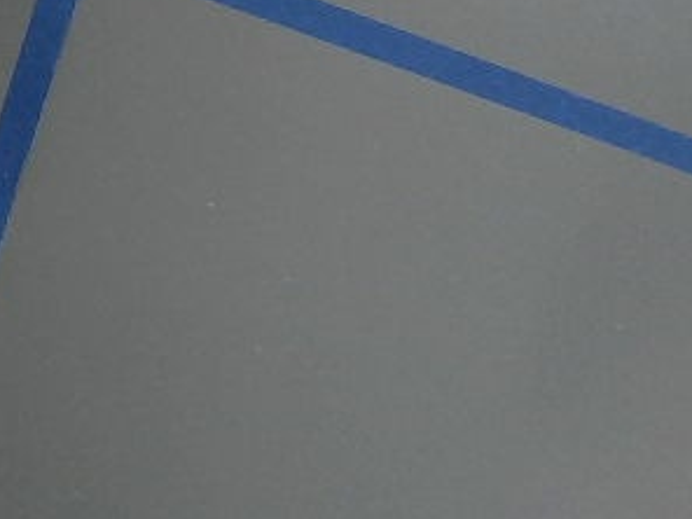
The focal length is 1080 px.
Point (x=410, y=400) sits 313 millimetres from the camera.
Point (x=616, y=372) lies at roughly 331 millimetres from the camera.
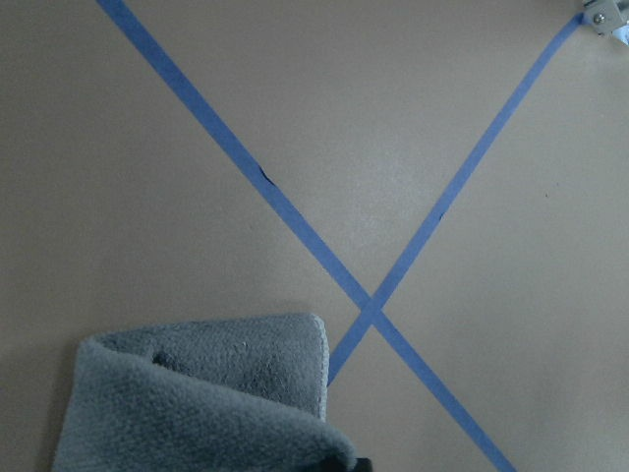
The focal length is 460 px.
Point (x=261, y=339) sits 213 millimetres from the camera.
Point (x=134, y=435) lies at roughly 166 millimetres from the camera.
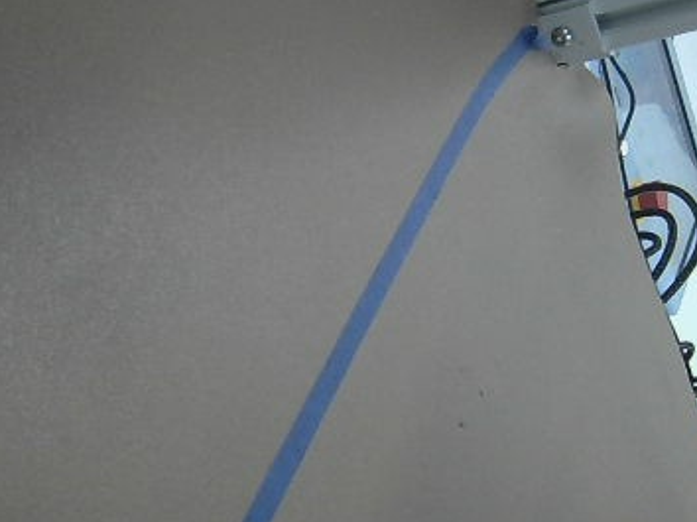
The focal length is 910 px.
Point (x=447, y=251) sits 344 millimetres from the camera.
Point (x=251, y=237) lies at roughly 253 millimetres from the camera.
